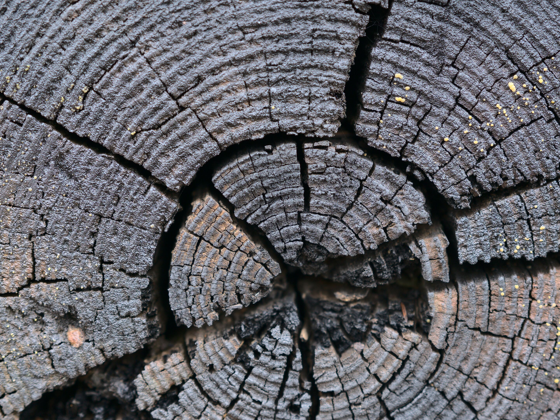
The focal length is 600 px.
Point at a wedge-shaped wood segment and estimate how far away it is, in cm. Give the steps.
Position in the image: (327, 207)
Endpoints: (216, 169), (428, 253)
Size in the image = √((428 - 216)² + (253 - 169)²) = 228 px
Real size ≈ 6.6 cm
Distance from the camera = focal length × real size / size in the image = 600 × 6.6 / 228 = 17.4 cm
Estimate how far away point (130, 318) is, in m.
0.177
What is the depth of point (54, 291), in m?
0.175
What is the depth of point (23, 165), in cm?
17.0
